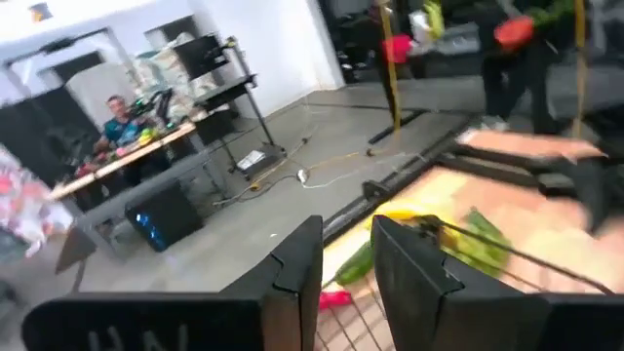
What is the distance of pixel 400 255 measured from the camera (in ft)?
0.253

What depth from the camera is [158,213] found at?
2244 millimetres

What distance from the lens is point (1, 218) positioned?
293.3cm

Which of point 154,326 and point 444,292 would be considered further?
point 444,292

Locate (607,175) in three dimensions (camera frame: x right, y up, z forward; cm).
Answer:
(32.8, 0.3, 35.0)

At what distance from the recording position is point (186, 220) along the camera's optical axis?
237.4 centimetres

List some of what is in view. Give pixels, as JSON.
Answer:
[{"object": "person", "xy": [116, 123]}]

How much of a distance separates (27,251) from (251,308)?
421.1cm

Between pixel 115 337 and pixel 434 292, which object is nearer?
pixel 115 337

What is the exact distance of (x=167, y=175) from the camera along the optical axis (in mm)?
2293

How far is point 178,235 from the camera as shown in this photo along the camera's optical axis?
236.1cm

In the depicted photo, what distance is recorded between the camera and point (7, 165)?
281.6 centimetres

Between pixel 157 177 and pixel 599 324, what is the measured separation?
8.252 feet

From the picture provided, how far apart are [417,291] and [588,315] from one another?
0.032 m

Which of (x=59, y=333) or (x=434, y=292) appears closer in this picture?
(x=59, y=333)

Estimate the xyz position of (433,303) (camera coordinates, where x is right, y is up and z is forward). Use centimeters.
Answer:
(2.2, -2.3, 5.8)

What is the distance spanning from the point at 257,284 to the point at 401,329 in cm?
3.6

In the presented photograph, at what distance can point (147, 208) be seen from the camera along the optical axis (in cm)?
219.1
